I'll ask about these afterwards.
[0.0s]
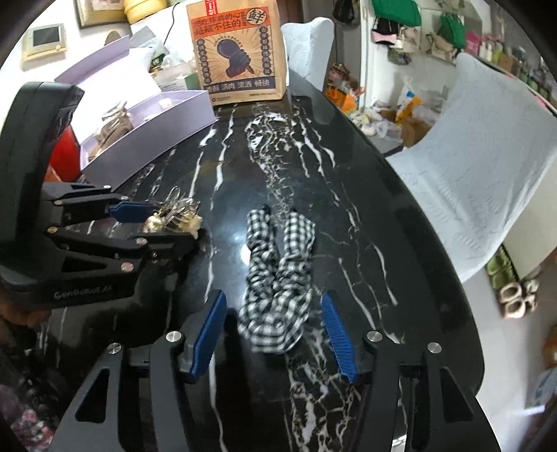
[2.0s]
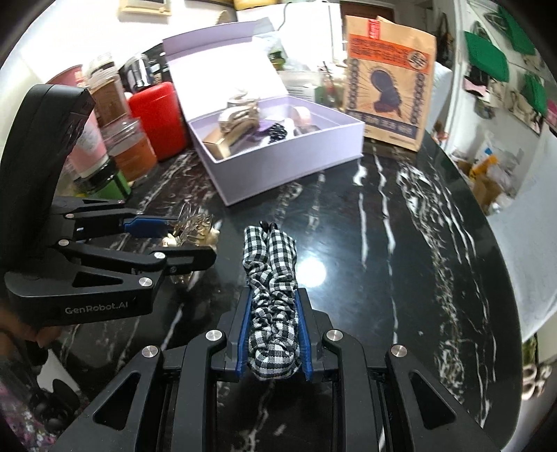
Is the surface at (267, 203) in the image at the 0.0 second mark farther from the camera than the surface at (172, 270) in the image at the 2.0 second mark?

yes

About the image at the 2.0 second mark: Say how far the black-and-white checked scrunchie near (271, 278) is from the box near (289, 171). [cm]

17.8

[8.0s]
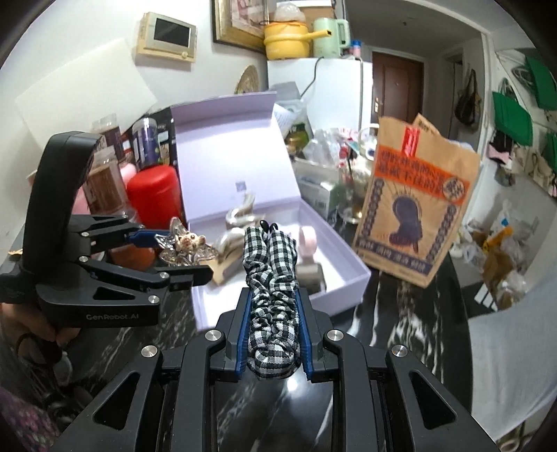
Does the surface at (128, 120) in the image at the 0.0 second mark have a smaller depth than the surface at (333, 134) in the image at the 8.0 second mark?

yes

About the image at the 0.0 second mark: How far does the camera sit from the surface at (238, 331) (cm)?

12.1

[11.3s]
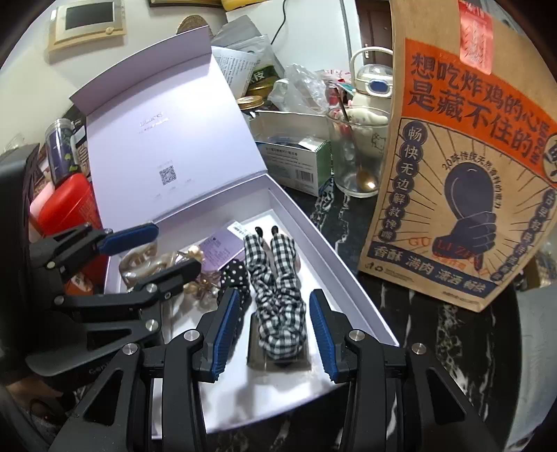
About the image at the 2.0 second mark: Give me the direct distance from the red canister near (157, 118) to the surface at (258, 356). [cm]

40.6

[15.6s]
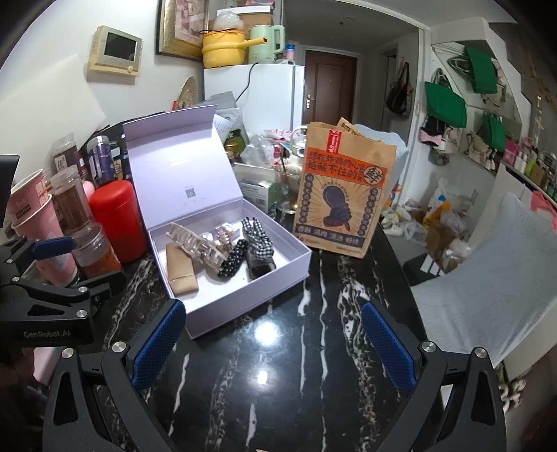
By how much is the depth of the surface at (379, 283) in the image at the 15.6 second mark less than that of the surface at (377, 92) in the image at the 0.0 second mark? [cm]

115.2

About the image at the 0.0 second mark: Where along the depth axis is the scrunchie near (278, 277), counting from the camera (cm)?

12.2

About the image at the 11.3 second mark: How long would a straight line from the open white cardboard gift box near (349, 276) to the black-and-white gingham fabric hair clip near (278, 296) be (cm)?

5.2

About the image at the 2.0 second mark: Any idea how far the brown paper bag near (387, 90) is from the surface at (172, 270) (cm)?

38.9

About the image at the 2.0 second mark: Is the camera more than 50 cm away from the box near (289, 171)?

no

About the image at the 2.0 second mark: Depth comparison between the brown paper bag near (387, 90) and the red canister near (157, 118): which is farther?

red canister

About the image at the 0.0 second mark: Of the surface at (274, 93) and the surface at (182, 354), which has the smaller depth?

surface at (182, 354)

